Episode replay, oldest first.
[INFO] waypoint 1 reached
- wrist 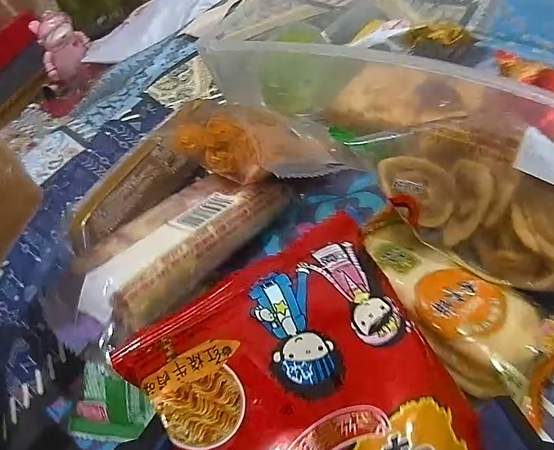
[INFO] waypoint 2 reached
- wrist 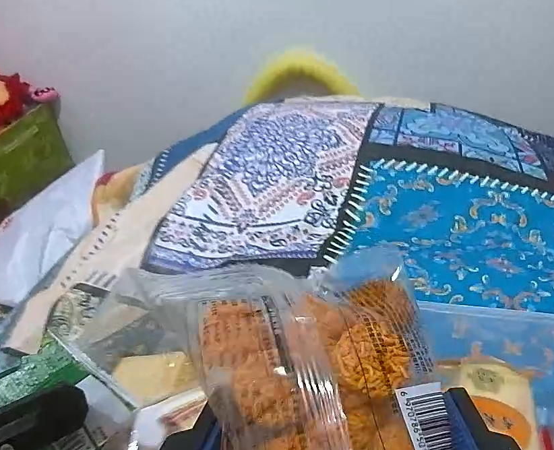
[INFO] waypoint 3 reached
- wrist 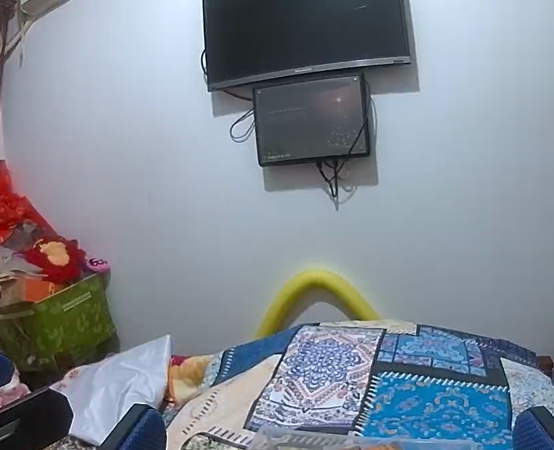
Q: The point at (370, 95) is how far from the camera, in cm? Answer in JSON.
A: {"answer_cm": 137.7}
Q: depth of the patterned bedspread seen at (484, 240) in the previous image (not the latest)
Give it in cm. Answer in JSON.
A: {"answer_cm": 31.2}
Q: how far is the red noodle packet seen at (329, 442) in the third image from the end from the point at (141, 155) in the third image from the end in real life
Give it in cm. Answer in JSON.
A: {"answer_cm": 18.1}
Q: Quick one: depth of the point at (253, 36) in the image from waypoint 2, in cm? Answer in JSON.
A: {"answer_cm": 118.7}
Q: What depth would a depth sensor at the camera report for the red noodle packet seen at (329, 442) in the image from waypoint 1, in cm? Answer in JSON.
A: {"answer_cm": 8.9}
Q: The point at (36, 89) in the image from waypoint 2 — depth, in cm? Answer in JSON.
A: {"answer_cm": 143.8}
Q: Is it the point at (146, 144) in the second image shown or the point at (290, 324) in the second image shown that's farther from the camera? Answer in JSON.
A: {"answer": "point at (146, 144) in the second image shown"}
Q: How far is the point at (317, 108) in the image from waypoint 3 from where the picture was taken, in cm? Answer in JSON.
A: {"answer_cm": 137.3}
